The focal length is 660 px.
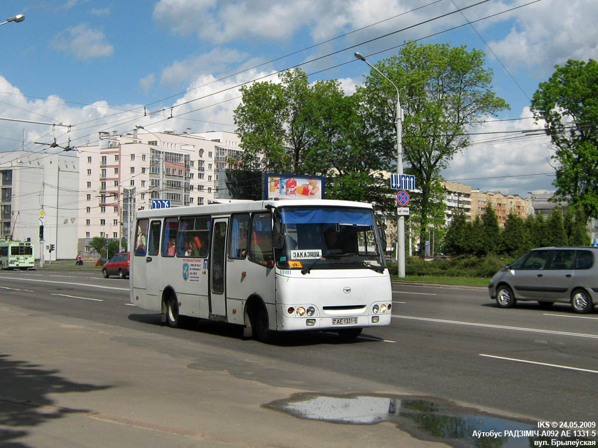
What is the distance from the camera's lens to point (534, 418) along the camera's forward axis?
6539mm

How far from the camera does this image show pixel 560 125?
52781mm

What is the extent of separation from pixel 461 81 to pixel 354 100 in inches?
358

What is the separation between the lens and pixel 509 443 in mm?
5664

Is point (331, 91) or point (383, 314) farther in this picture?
point (331, 91)

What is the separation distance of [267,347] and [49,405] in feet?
17.1

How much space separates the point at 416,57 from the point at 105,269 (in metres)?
29.6

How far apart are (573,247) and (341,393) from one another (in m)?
12.3

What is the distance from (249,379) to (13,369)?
3313 millimetres

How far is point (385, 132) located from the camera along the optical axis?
56344 mm

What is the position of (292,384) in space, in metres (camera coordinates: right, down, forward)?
(-0.09, 2.04, 8.35)

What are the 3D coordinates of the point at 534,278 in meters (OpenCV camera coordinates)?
(6.57, 1.52, 18.33)

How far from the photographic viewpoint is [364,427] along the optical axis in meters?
6.19

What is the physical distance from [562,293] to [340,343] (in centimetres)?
830

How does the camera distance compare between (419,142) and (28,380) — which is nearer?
(28,380)

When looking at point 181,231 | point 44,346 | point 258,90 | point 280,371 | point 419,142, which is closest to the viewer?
point 280,371

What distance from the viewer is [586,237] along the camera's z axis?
5153 cm

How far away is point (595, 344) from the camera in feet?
38.0

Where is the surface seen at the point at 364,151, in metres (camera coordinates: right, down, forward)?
(5.66, -6.27, 56.66)

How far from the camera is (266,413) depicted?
673 centimetres

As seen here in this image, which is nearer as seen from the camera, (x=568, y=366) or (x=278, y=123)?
(x=568, y=366)

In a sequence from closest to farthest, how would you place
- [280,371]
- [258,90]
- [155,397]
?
[155,397] → [280,371] → [258,90]

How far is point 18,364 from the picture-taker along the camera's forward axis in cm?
952
